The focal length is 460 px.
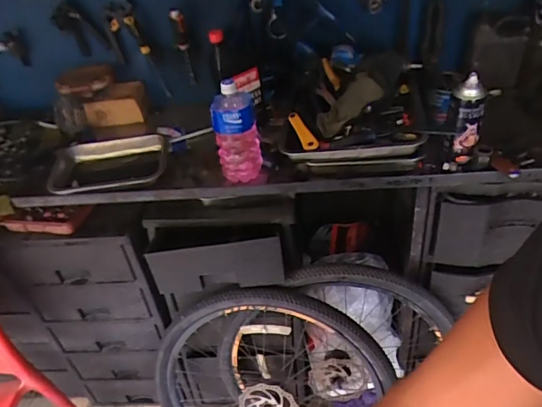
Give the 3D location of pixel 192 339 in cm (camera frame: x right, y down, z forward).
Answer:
(-21.9, 37.8, 126.5)

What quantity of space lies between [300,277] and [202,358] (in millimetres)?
430

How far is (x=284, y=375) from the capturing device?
121.1cm

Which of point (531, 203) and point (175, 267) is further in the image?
point (175, 267)

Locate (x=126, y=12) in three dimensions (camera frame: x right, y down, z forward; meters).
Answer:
(-0.358, -0.475, 1.130)

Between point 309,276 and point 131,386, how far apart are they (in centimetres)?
78.6

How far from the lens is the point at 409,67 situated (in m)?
1.015

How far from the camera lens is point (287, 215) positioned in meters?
1.025

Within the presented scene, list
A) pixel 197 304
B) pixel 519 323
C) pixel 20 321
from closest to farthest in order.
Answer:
pixel 519 323
pixel 197 304
pixel 20 321

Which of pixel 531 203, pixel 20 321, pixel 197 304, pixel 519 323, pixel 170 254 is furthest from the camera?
pixel 20 321

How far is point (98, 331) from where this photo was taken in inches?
50.94

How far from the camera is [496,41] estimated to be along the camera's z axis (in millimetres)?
1053

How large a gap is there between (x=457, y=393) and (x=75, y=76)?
4.098ft

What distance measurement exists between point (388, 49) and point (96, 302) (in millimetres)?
973

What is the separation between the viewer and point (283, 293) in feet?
3.493

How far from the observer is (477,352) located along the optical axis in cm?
28.0

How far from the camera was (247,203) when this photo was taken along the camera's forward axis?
1056 millimetres

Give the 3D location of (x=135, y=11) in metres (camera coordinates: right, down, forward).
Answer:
(-0.334, -0.476, 1.126)

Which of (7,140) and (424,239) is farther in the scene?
(7,140)

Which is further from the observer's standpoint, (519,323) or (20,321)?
(20,321)

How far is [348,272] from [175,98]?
27.98 inches

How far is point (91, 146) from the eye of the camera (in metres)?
1.094

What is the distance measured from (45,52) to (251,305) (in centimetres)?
85.8
